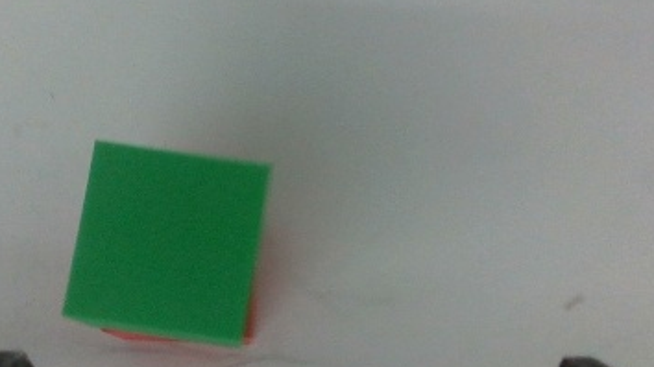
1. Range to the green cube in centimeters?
24.0
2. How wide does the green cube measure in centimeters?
5.3
